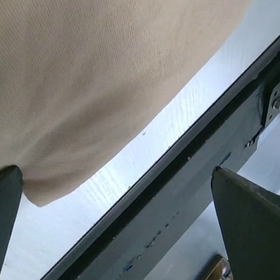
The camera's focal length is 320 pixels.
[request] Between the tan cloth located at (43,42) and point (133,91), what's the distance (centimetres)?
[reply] 6.4
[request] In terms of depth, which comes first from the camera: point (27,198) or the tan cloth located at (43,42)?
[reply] tan cloth located at (43,42)
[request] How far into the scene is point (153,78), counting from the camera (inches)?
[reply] 7.3
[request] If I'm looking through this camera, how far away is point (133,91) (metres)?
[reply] 0.177
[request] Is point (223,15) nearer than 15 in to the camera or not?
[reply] yes
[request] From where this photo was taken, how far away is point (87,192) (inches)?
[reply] 8.1
